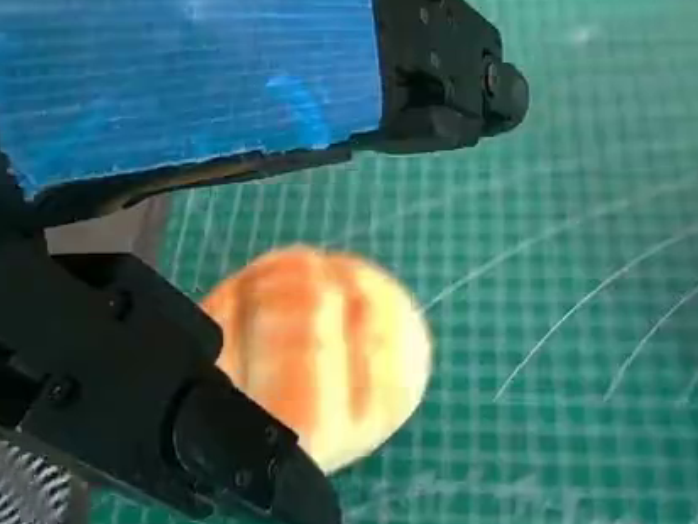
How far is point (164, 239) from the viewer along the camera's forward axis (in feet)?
0.916

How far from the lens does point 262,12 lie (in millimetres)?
68

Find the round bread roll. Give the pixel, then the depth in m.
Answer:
(316, 355), 0.203 m

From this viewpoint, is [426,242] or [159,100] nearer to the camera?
[159,100]

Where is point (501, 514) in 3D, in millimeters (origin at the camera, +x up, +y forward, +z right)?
(-81, 212, 49)

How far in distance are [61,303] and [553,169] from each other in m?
0.233

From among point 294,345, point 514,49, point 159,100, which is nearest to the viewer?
point 159,100

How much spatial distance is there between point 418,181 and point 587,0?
137 millimetres

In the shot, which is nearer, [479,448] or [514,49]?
[479,448]

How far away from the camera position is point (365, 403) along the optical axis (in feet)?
0.669

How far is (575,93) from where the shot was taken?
0.291 m

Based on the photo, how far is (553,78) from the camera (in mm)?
297

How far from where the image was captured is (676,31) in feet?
0.991

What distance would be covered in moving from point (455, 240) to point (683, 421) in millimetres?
104

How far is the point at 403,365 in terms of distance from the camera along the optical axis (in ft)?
0.709

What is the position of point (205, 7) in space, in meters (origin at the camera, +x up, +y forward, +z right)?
(0.024, 0.063, -0.014)

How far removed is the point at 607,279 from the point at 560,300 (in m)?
0.021

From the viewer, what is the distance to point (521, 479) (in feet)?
0.710
